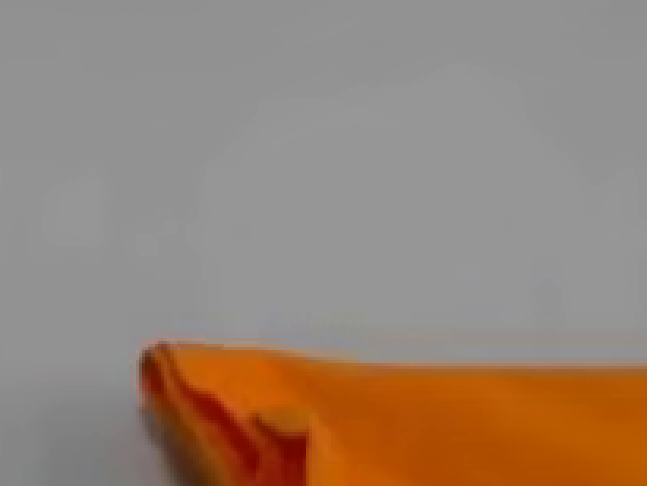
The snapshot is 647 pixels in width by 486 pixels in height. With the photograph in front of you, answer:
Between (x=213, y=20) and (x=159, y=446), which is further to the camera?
(x=213, y=20)

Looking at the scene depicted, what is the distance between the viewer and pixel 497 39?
0.466 meters

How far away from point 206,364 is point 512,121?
196 millimetres

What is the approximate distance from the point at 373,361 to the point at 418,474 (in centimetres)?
4.0

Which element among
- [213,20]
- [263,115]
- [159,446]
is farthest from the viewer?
[213,20]

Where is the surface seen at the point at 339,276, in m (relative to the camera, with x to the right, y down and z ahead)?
(0.005, 0.011, 0.325)

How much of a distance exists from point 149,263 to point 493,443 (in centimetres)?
11.5

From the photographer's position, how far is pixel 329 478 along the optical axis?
0.259 m

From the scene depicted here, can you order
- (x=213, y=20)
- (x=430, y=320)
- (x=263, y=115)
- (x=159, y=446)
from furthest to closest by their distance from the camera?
(x=213, y=20), (x=263, y=115), (x=430, y=320), (x=159, y=446)

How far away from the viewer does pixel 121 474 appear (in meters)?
0.251

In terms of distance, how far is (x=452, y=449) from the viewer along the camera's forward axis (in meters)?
0.275

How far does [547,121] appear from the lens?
421 mm

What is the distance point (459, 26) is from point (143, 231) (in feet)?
0.677

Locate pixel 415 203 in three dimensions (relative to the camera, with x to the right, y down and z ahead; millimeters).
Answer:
(31, -13, 361)

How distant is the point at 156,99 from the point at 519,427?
0.184 meters

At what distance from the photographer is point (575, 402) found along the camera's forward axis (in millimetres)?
287

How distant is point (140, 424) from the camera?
264 mm

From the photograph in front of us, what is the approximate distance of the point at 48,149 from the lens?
0.348m

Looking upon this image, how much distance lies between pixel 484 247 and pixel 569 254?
3.0 centimetres

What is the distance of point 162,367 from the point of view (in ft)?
0.866

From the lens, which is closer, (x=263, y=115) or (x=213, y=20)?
(x=263, y=115)

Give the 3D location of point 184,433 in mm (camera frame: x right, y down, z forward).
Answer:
(-35, 49, 259)

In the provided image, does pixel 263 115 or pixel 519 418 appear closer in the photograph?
pixel 519 418
